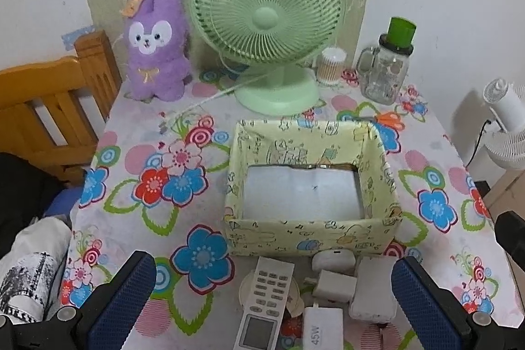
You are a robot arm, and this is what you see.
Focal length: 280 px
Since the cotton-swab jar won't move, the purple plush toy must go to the right in the image to meet it.
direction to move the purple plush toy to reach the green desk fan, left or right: right
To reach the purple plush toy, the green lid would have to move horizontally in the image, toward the left.
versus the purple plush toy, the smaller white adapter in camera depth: closer
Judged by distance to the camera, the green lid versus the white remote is farther.
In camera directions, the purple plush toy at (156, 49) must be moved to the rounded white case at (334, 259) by 0.287 meters to the right, 0.330 meters down and 0.137 meters back.
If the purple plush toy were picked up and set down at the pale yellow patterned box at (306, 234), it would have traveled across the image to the right.
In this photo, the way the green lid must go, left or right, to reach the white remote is left.
